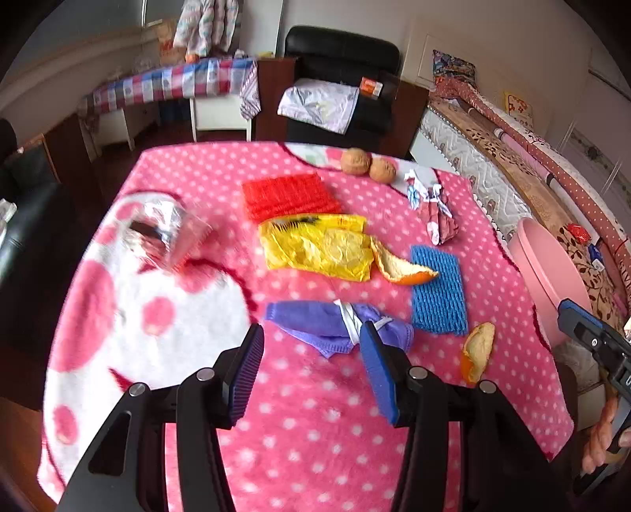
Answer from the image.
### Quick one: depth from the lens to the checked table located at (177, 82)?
88.1 cm

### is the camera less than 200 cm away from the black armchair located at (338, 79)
Yes

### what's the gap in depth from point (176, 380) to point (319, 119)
96.2 cm

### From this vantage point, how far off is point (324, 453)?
11.8 cm

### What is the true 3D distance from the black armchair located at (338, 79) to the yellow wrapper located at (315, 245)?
163.1 cm

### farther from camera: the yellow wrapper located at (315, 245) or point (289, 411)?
The yellow wrapper located at (315, 245)

